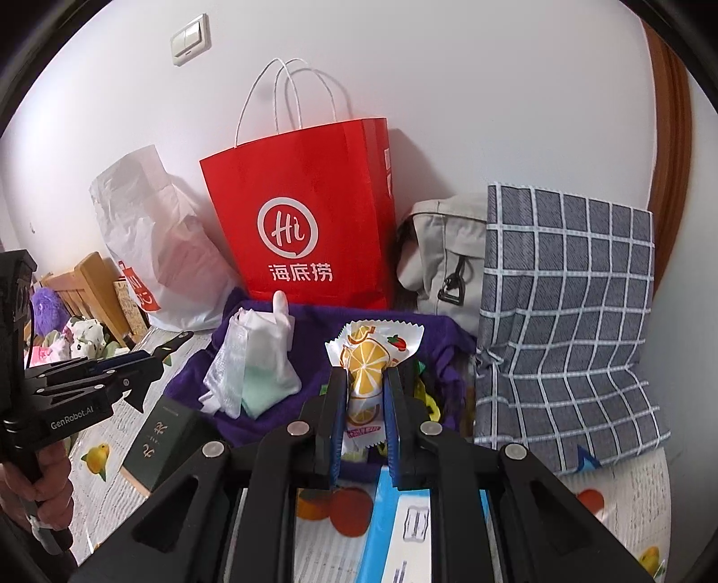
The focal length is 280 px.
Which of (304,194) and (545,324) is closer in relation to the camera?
(545,324)

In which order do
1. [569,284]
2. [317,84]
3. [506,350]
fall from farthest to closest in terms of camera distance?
[317,84] → [506,350] → [569,284]

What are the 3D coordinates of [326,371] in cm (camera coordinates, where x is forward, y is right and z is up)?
(34.0, -4.8, -8.5)

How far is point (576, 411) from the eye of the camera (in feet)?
0.734

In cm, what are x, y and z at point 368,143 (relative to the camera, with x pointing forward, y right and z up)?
(25.6, 0.4, 16.9)

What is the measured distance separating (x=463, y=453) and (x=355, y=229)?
283 mm

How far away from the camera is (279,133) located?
0.351 meters

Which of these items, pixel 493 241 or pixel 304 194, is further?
pixel 304 194

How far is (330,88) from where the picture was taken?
299 mm

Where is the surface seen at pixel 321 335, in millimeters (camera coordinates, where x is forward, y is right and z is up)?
(386, -61, -43)

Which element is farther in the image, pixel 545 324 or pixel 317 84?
pixel 317 84

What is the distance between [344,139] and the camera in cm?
24.8

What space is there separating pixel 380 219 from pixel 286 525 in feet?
1.026

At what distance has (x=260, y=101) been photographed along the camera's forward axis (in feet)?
1.044

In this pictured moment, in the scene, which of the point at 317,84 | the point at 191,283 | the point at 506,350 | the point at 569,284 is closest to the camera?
the point at 569,284

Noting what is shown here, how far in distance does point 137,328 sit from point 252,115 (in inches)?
31.56

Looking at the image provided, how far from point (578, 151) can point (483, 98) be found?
16.5cm

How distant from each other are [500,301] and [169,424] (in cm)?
37.0

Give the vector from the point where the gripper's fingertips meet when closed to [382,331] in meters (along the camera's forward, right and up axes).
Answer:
(0.015, 0.008, 0.023)

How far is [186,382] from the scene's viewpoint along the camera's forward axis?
0.304 metres

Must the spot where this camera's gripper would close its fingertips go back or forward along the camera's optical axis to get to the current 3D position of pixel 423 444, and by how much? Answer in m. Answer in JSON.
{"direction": "back", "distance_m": 0.061}

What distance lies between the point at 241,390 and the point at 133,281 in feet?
0.894

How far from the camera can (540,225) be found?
22.1cm

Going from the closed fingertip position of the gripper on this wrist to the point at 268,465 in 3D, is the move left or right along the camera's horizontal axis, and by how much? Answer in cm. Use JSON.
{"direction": "left", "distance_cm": 2.5}

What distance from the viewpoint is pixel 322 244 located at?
13.01 inches

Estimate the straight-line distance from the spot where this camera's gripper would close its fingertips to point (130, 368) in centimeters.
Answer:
17.1

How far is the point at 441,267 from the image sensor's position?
334 millimetres
